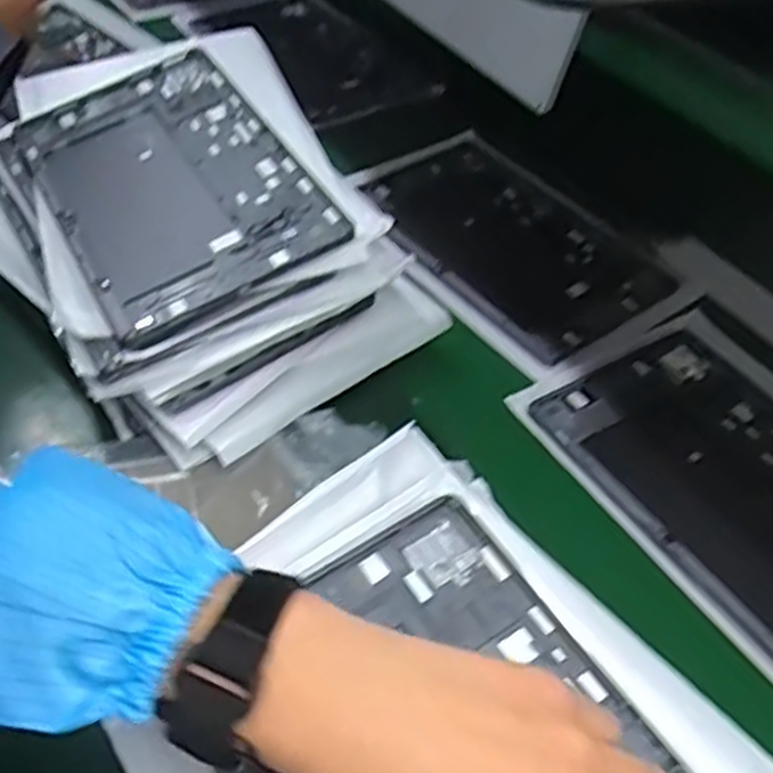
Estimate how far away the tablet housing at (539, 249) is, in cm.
70.6
